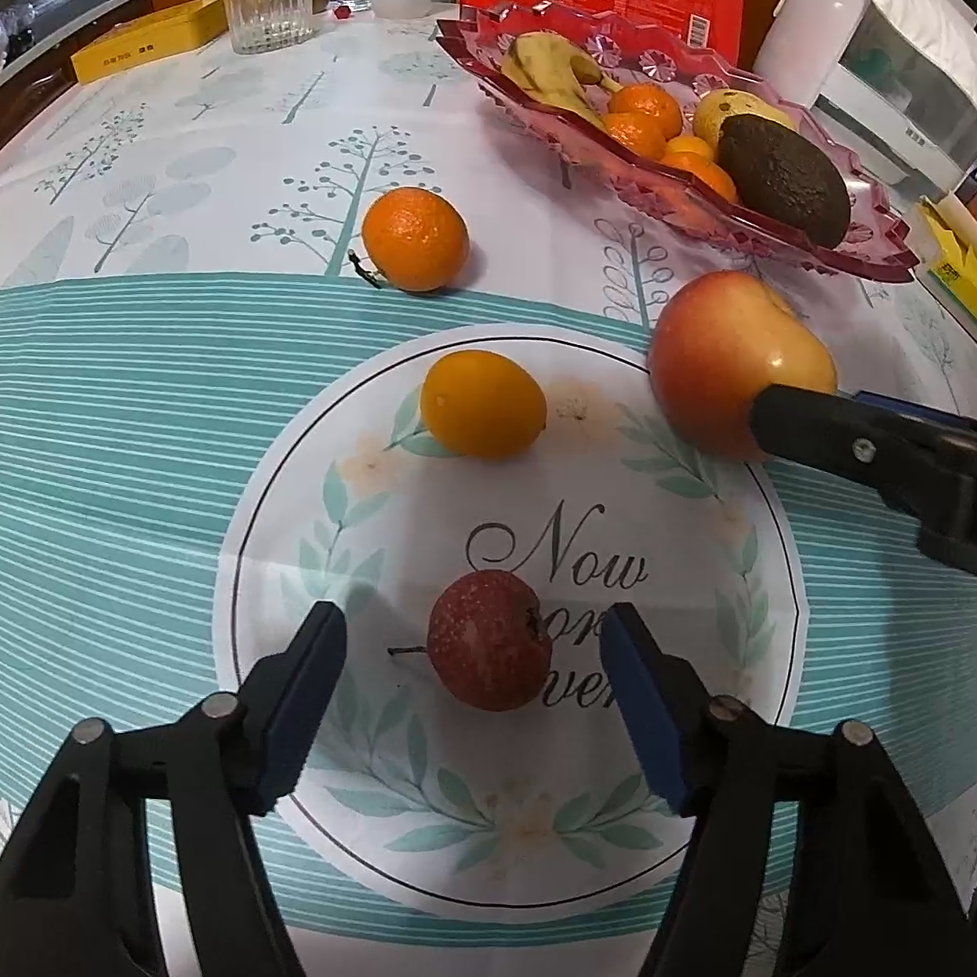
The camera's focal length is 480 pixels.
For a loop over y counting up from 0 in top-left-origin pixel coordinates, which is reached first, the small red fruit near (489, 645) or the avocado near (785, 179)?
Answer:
the avocado
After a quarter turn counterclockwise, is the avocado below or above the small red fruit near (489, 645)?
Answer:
above
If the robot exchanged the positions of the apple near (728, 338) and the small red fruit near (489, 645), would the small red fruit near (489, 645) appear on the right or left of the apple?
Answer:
right
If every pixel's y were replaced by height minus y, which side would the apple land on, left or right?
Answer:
right
